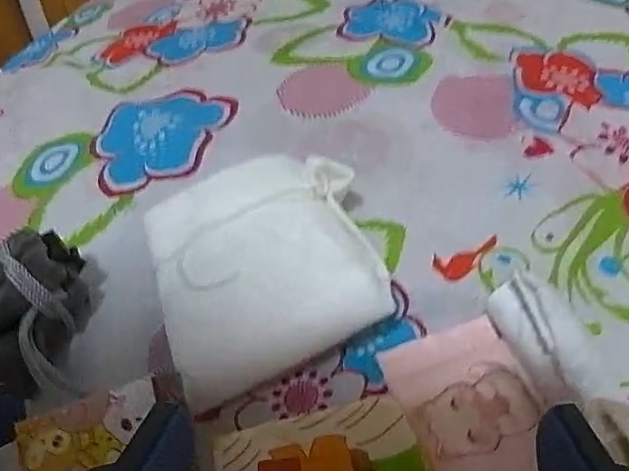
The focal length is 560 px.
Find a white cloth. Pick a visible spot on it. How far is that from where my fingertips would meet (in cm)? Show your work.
Where the fingertips would meet: at (369, 420), depth ~ 12.9 cm
White cloth: at (270, 277), depth ~ 17.2 cm
Forward = object depth - fingertip depth = 17.2 - 12.9 = 4.3 cm
Right of the fingertips ~ -3.0 cm
Down from the fingertips ~ -3.3 cm
Straight-line distance = sqrt(forward**2 + right**2 + down**2) = sqrt(4.3**2 + (-3.0)**2 + (-3.3)**2) = 6.2 cm
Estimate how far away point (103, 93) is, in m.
0.318
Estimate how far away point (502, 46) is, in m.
0.318
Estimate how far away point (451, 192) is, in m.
0.232
